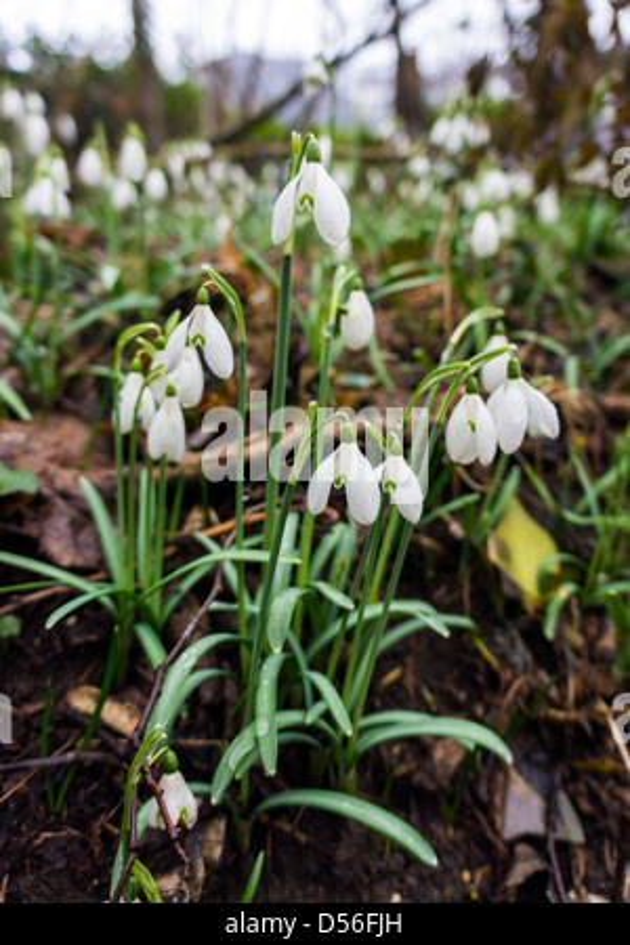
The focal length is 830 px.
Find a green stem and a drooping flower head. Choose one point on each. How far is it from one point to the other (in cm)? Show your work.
Green stem: pixel (278, 381), depth ≈ 19.6 cm
Drooping flower head: pixel (311, 202), depth ≈ 17.7 cm
Difference in the image plane ≈ 3.7 cm
Depth difference = 19.6 - 17.7 = 1.9 cm
Straight-line distance = √(difference in the image plane² + depth difference²) = √(3.7² + 1.9²) = 4.2 cm
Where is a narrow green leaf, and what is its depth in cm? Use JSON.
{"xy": [358, 815], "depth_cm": 21.2}
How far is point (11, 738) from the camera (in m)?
0.22
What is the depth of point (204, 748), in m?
0.23
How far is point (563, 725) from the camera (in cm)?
26.7
